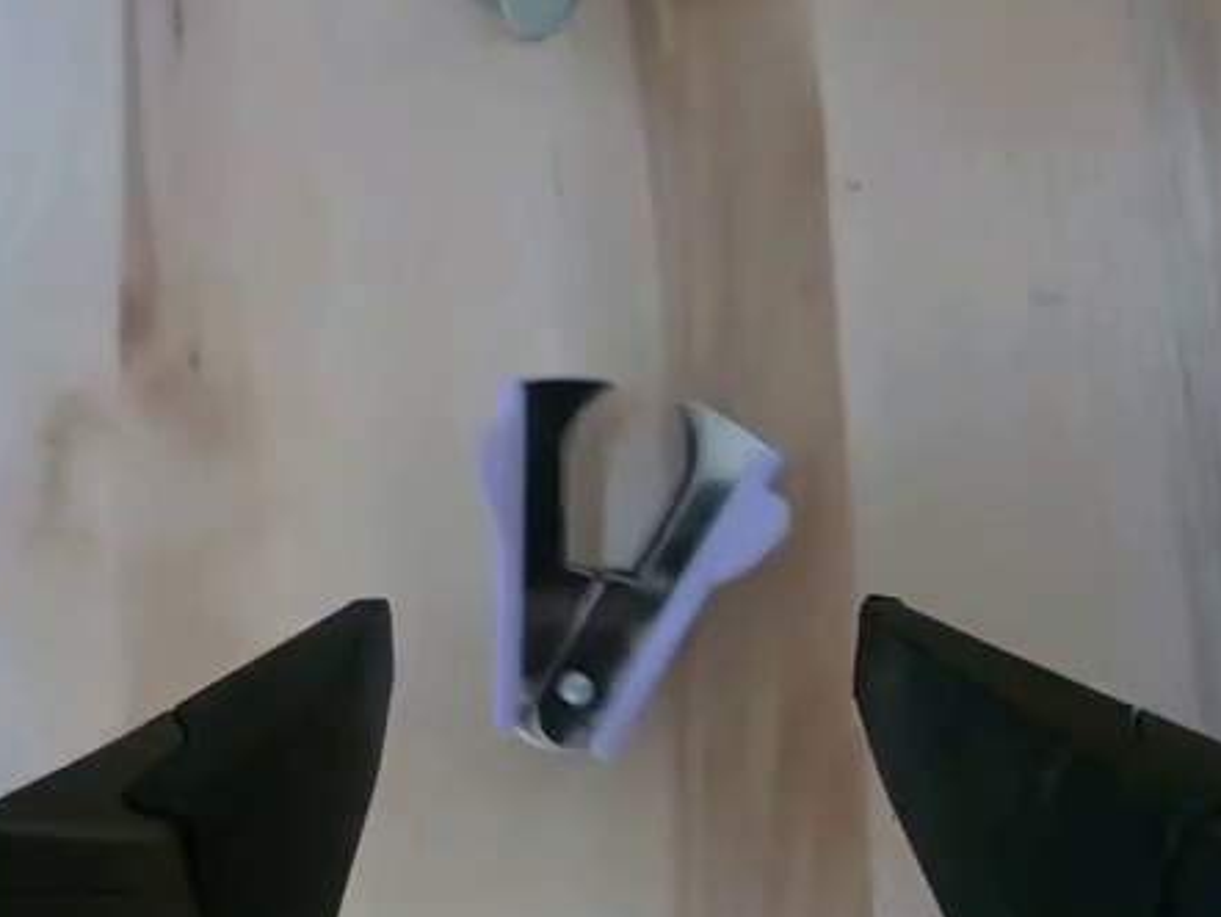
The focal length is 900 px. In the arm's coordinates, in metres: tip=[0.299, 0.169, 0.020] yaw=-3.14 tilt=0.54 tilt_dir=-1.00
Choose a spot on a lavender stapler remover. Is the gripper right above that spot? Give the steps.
Lavender stapler remover: at (609, 573)
Where the gripper would land: (663, 625)
Offset right in the picture ≈ -0.009 m
Offset up in the picture ≈ 0.008 m
Picture right, in the arm's axes = (cos(yaw), sin(yaw)) = (cos(-3.14), sin(-3.14)) = (-1.000, -0.002)
Picture up, in the arm's axes = (-sin(yaw), cos(yaw)) = (0.002, -1.000)
Move = offset right × picture right + offset up × picture up = -0.009 × (-1.000, -0.002) + 0.008 × (0.002, -1.000) = (0.009, -0.008) m
New position = tip + move = (0.299, 0.169) + (0.009, -0.008) = (0.308, 0.161) m
Distance to move = √(0.009² + (-0.008)²) = 0.012 m
Lined up (within 0.02 m)? 0.012 < 0.02, so yes
